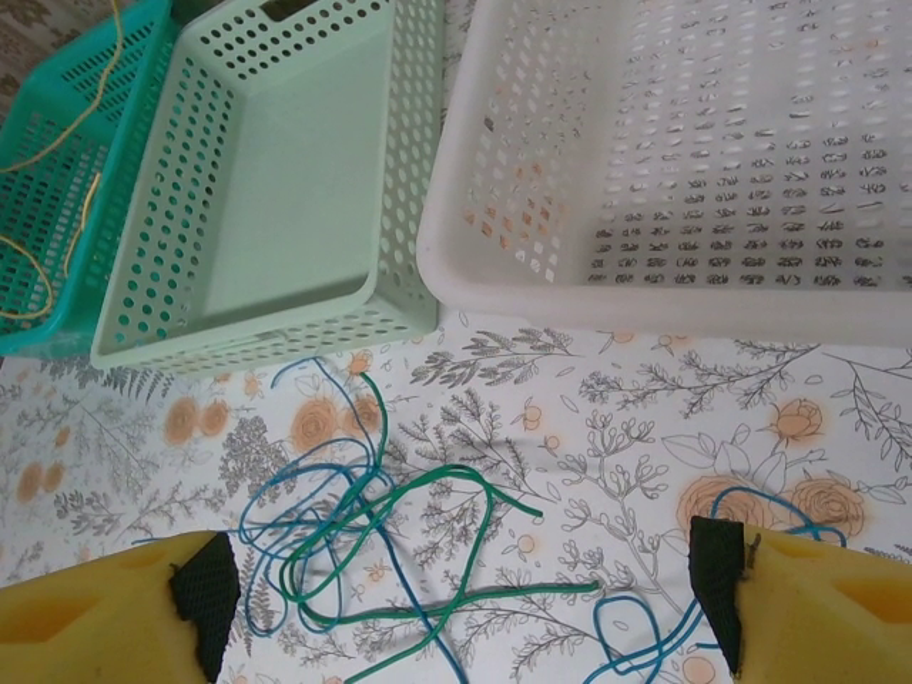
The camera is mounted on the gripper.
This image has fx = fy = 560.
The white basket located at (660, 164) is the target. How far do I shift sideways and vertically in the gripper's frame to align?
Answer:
11.7 cm to the right, 2.9 cm up
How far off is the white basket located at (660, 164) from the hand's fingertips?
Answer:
29.0 cm
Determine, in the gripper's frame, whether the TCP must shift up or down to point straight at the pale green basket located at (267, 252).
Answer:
down
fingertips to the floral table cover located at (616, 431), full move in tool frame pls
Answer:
8.1 cm to the right, 9.3 cm down, 17.2 cm forward
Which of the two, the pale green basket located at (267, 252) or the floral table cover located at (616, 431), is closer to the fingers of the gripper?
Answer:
the floral table cover
